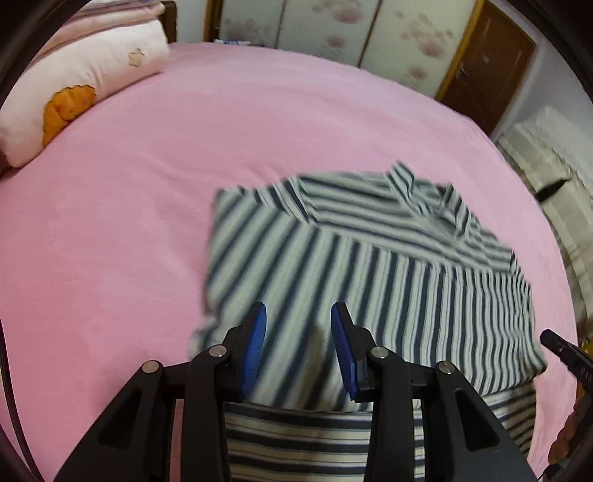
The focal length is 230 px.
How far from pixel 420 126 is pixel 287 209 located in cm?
52.9

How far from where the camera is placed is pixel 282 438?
103 millimetres

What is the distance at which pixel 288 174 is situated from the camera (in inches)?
9.22

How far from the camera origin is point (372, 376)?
70mm

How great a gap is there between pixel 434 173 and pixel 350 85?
486 millimetres

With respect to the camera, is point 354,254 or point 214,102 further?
point 214,102

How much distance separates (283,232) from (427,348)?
0.15 m

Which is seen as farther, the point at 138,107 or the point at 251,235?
the point at 138,107

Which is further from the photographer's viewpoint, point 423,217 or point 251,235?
point 423,217

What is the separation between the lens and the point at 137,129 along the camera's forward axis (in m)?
0.26

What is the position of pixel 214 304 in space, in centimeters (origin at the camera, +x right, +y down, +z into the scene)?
(-5.3, 3.5, 14.2)

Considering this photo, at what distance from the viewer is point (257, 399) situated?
4.52 inches

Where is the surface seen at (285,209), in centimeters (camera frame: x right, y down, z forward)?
(-0.9, -3.8, 20.1)

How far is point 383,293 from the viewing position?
0.17 meters

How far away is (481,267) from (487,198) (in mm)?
254

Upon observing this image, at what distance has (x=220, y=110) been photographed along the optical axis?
12.30 inches

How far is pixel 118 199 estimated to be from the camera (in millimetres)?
179

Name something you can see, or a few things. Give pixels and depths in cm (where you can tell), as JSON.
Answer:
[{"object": "pink bedspread", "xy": [148, 223], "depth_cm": 17.2}, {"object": "plump pink pillow", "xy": [74, 82]}]
